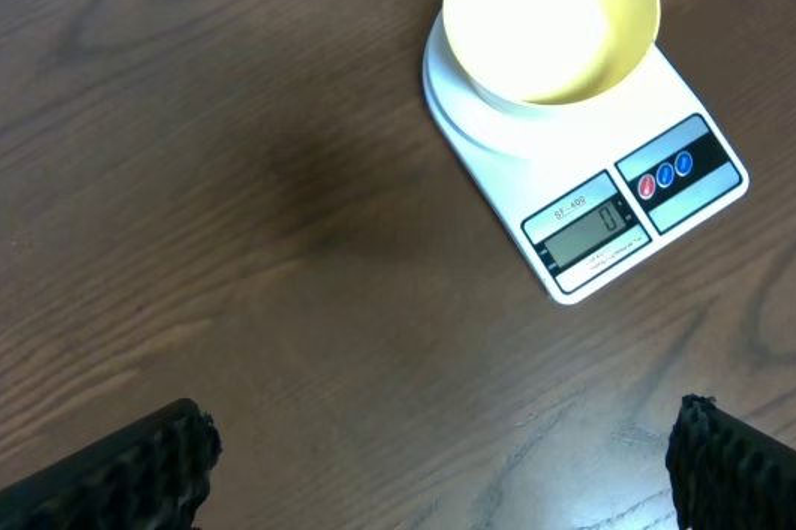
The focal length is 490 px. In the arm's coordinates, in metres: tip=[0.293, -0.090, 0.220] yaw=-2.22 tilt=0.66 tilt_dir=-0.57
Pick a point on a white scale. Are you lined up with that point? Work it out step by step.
White scale: pixel (603, 180)
Going straight down, the gripper lands at: (464, 383)
Offset right in the image ≈ 0.089 m
Offset up in the image ≈ 0.129 m
Image right, in the arm's axes = (cos(yaw), sin(yaw)) = (cos(-2.22), sin(-2.22)) = (-0.605, -0.797)
Image up, in the arm's axes = (-sin(yaw), cos(yaw)) = (0.797, -0.605)
Move = offset right × image right + offset up × image up = 0.089 × (-0.605, -0.797) + 0.129 × (0.797, -0.605) = (0.049, -0.149) m
Goal = tip + move = (0.293, -0.090) + (0.049, -0.149) = (0.342, -0.239) m
Length of the move = √(0.049² + (-0.149)²) = 0.157 m
Lined up (within 0.02 m)? 0.157 ≥ 0.02, so no
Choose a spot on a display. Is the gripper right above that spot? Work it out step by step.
Display: pixel (600, 223)
Going straight down, the gripper lands at: (464, 383)
Offset right in the image ≈ 0.086 m
Offset up in the image ≈ 0.102 m
Image right, in the arm's axes = (cos(yaw), sin(yaw)) = (cos(-2.22), sin(-2.22)) = (-0.605, -0.797)
Image up, in the arm's axes = (-sin(yaw), cos(yaw)) = (0.797, -0.605)
Move = offset right × image right + offset up × image up = 0.086 × (-0.605, -0.797) + 0.102 × (0.797, -0.605) = (0.029, -0.130) m
Goal = tip + move = (0.293, -0.090) + (0.029, -0.130) = (0.322, -0.220) m
Length of the move = √(0.029² + (-0.130)²) = 0.133 m
Lined up (within 0.02 m)? 0.133 ≥ 0.02, so no
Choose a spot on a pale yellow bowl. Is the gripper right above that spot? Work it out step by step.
Pale yellow bowl: pixel (550, 45)
Going straight down, the gripper lands at: (464, 383)
Offset right in the image ≈ 0.054 m
Offset up in the image ≈ 0.210 m
Image right, in the arm's axes = (cos(yaw), sin(yaw)) = (cos(-2.22), sin(-2.22)) = (-0.605, -0.797)
Image up, in the arm's axes = (-sin(yaw), cos(yaw)) = (0.797, -0.605)
Move = offset right × image right + offset up × image up = 0.054 × (-0.605, -0.797) + 0.210 × (0.797, -0.605) = (0.135, -0.170) m
Goal = tip + move = (0.293, -0.090) + (0.135, -0.170) = (0.428, -0.260) m
Length of the move = √(0.135² + (-0.170)²) = 0.217 m
Lined up (within 0.02 m)? 0.217 ≥ 0.02, so no
